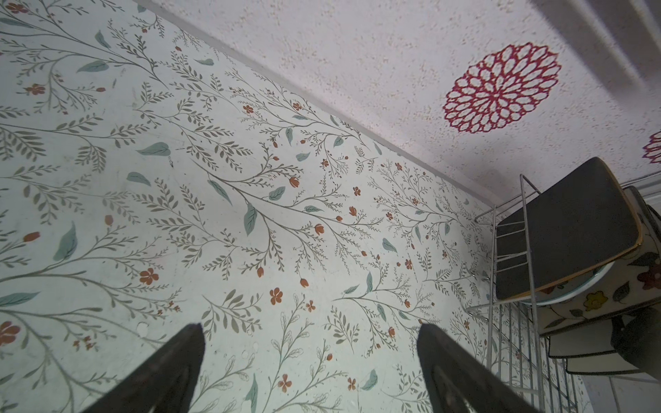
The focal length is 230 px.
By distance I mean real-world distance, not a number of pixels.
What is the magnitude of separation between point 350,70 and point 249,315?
0.41m

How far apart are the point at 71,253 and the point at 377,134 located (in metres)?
0.52

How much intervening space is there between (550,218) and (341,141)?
1.224 feet

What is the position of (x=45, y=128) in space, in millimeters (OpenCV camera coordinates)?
(-261, -71, 227)

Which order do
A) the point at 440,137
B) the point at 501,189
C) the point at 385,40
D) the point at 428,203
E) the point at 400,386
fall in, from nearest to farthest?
1. the point at 400,386
2. the point at 385,40
3. the point at 428,203
4. the point at 440,137
5. the point at 501,189

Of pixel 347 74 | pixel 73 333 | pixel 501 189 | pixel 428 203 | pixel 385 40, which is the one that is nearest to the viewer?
pixel 73 333

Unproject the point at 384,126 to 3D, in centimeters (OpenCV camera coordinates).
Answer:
(16.2, -16.4, 51.5)

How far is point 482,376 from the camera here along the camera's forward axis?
63 mm

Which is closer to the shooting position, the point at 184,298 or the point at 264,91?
the point at 184,298

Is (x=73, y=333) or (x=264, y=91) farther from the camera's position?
(x=264, y=91)

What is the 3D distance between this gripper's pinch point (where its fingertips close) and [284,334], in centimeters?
18.3

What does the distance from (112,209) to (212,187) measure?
9.6 cm

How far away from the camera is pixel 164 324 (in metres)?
0.21

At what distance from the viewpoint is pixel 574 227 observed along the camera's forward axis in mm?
341

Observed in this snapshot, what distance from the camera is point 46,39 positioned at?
0.26m

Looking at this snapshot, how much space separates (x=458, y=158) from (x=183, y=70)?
0.59 m

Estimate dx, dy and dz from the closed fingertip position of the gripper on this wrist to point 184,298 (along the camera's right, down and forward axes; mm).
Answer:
(-122, 34, 132)

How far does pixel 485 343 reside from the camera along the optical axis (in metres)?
0.40

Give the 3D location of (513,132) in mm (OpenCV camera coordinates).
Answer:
(429, -144, 489)

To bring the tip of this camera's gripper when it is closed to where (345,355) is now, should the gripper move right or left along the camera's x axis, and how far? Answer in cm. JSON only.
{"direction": "right", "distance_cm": 4.2}

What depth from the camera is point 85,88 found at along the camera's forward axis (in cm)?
25.8

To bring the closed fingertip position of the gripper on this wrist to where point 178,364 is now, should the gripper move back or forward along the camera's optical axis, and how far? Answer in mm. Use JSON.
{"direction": "back", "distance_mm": 17}

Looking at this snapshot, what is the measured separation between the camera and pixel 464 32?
14.16 inches

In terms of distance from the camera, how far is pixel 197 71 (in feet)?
1.11

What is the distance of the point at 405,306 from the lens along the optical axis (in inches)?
13.70

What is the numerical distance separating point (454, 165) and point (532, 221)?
0.21m

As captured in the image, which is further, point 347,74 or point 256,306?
point 347,74
